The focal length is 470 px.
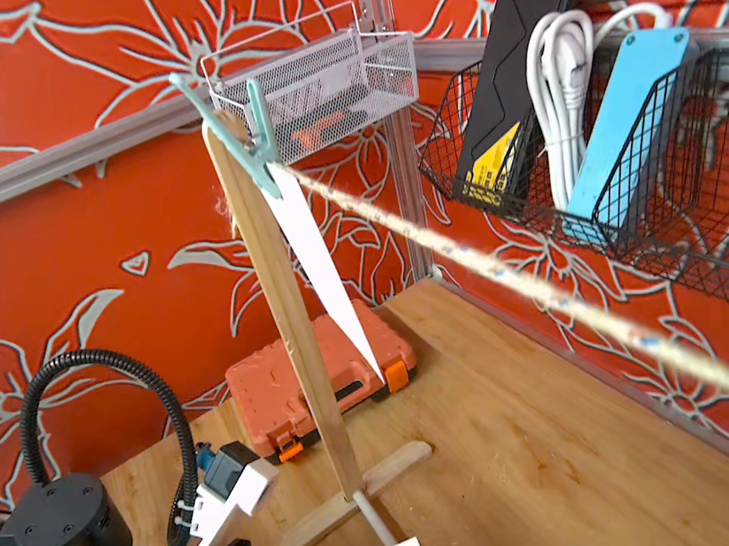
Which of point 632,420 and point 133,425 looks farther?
point 133,425

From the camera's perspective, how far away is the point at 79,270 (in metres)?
0.661

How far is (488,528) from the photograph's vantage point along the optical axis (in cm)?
51.5

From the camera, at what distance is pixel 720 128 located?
0.437 meters

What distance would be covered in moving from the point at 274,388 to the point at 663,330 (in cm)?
52.6

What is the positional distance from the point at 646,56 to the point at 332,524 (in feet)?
1.773

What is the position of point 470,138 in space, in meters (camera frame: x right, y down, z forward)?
(0.116, -0.137, 0.536)

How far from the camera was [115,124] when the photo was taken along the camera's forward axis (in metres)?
0.613

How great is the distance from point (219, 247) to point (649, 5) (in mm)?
613

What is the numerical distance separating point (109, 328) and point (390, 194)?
1.743 ft

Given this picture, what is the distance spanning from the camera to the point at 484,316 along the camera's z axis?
2.669 feet

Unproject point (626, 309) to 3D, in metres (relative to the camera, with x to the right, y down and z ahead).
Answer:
(0.335, 0.047, 0.614)

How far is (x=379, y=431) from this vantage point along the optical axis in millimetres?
663

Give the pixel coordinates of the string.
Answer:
(563, 305)

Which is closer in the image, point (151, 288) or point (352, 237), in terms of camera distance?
point (151, 288)

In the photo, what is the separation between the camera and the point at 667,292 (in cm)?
55.6

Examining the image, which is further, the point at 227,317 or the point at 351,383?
the point at 227,317

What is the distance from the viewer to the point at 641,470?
0.530 metres
